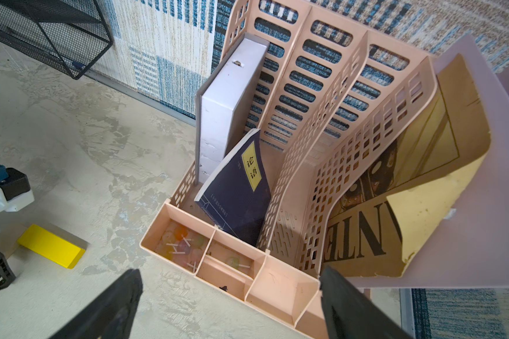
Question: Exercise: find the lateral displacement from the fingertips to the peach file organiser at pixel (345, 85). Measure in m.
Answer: From here, 0.15 meters right.

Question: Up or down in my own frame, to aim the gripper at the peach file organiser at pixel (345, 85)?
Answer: You'd move up.

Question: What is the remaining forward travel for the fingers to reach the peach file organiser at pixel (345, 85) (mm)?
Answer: The peach file organiser at pixel (345, 85): 214 millimeters.

